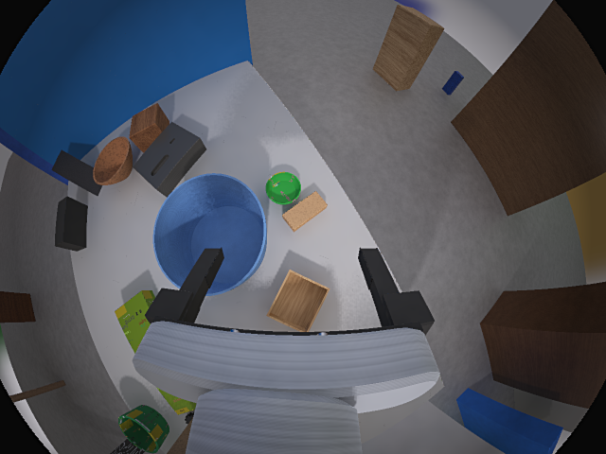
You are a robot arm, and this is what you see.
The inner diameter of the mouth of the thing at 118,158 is 3.7 inches.
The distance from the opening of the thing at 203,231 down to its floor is 3.3 inches.
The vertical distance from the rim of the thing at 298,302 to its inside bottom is 0.9 inches.
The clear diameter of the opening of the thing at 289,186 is 1.9 inches.
